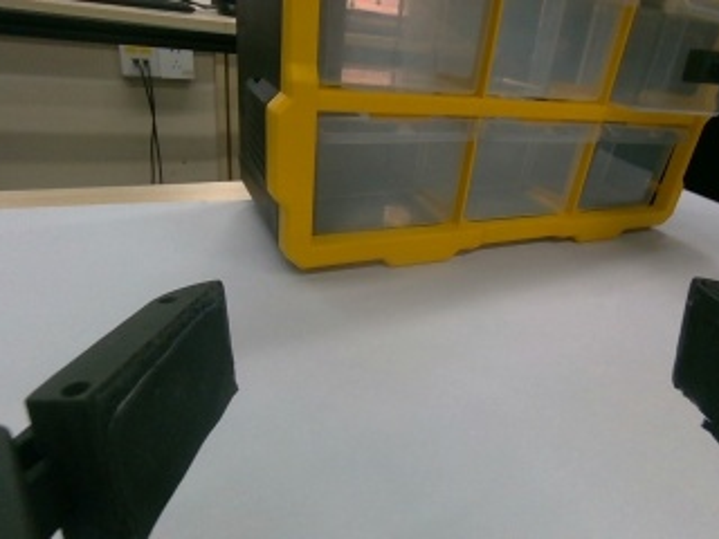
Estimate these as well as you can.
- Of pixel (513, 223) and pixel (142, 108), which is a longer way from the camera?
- Pixel (142, 108).
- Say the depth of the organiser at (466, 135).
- 32.6cm.
